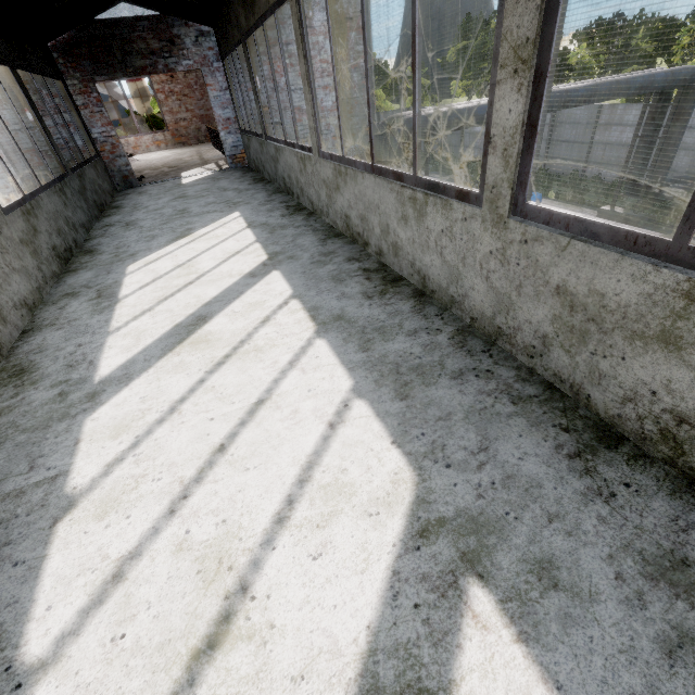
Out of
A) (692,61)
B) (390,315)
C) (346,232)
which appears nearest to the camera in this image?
(390,315)

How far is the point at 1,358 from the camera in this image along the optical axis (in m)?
2.88

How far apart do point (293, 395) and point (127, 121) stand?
10371cm

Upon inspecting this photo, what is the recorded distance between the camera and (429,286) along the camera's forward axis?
286 centimetres

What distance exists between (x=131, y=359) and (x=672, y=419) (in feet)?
10.6

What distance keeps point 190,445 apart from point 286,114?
10368 mm

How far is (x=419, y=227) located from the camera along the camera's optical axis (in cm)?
271

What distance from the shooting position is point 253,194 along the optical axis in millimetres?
6746

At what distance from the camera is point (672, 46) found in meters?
18.0

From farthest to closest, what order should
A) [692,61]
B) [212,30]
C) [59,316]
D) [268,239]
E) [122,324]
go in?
1. [692,61]
2. [212,30]
3. [268,239]
4. [59,316]
5. [122,324]

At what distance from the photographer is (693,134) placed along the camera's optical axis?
1594 centimetres

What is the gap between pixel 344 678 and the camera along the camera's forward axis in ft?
3.58

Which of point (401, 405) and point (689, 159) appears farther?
point (689, 159)

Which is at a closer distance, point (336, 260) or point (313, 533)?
point (313, 533)

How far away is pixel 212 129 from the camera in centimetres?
1320

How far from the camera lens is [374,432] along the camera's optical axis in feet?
6.03

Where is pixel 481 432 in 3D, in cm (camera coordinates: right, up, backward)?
(68, -43, -176)

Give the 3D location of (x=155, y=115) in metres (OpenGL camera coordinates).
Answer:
(-17.27, 20.89, -31.31)

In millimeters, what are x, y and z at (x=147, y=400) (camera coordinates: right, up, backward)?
(-1304, -343, -2262)

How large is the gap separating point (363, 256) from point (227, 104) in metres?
8.12

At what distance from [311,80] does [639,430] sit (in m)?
4.36

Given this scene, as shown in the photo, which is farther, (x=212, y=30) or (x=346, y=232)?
(x=212, y=30)

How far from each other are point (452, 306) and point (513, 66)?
1442 mm
